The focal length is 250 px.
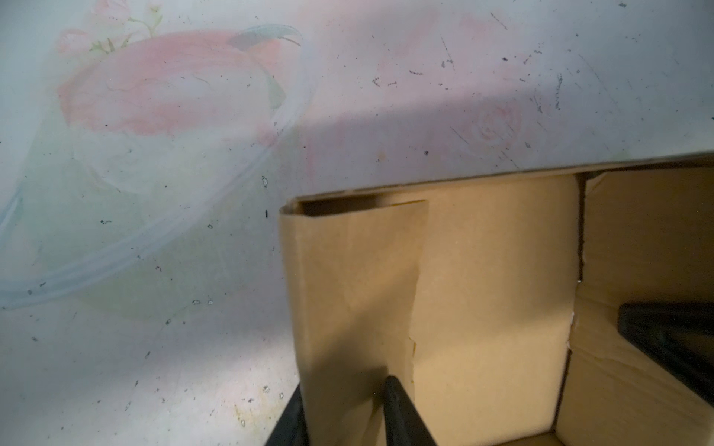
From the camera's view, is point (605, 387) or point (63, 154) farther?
point (63, 154)

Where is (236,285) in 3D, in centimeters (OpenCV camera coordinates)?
(-7.6, 2.7, 17.1)

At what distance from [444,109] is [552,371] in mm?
178

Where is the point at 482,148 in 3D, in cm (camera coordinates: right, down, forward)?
(10.1, -6.6, 18.5)

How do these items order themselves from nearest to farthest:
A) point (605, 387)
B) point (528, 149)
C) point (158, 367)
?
point (605, 387) → point (158, 367) → point (528, 149)

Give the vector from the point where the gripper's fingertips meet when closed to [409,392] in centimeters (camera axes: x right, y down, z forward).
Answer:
(3.4, 2.2, 3.8)

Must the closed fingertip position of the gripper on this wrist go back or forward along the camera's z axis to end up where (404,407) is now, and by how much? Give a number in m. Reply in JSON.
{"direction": "back", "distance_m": 0.018}

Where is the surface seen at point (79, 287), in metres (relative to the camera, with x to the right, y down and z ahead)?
(-0.183, 0.027, 0.171)

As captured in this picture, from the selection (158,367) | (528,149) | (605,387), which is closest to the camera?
(605,387)

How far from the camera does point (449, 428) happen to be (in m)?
0.145

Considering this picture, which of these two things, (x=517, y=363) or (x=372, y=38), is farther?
(x=372, y=38)

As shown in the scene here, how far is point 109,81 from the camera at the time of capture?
0.625 ft

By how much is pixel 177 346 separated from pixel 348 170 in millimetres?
161

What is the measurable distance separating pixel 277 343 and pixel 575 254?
18.5cm

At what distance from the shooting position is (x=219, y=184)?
180 mm

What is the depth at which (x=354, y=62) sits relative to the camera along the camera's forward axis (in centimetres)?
19.4

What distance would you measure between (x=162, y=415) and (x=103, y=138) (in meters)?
0.188

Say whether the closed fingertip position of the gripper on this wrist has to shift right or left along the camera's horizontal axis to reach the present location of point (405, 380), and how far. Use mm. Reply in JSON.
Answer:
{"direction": "right", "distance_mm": 30}

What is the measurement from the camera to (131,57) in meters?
0.193

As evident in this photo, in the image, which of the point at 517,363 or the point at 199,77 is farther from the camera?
the point at 199,77

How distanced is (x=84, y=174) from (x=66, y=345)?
111mm

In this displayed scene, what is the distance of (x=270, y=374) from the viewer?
16.4 centimetres

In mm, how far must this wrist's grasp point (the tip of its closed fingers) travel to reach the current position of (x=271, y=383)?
91

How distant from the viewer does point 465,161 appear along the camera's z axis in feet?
0.604

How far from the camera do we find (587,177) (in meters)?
0.133

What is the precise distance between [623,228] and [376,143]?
14.3cm

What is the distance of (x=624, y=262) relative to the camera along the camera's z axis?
0.119 m
